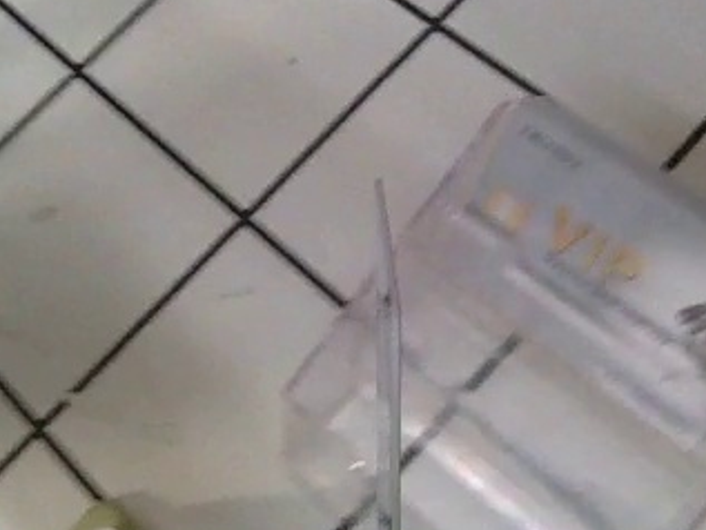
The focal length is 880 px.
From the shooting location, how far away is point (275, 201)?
31.1 centimetres

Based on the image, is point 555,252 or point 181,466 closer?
point 555,252

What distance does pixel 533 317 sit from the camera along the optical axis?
239 millimetres

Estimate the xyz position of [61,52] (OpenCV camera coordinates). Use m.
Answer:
(-0.116, -0.085, 0.355)

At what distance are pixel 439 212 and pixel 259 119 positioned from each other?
11.0cm

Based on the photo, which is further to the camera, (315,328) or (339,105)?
(339,105)

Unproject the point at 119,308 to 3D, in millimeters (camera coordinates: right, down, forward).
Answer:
(-81, 15, 308)

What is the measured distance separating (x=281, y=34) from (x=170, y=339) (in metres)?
0.123

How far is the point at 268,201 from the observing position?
0.311 m

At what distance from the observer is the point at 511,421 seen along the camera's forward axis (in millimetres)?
266

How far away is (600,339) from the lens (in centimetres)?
22.9

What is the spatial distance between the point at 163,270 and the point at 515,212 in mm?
133

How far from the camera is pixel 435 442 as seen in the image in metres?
0.269

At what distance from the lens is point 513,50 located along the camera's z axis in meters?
0.314

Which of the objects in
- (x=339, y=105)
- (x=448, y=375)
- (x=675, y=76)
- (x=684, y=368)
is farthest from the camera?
(x=339, y=105)

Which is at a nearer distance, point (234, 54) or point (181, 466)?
point (181, 466)

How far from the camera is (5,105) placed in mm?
350

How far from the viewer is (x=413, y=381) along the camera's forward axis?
27.6 centimetres

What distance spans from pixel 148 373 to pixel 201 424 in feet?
0.089

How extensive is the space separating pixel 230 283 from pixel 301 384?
0.045 meters

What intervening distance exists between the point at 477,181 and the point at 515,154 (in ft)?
0.046

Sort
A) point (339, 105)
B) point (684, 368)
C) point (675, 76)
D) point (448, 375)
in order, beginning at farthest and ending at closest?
point (339, 105), point (675, 76), point (448, 375), point (684, 368)

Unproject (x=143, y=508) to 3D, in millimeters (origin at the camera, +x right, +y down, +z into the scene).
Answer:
(-67, 78, 281)
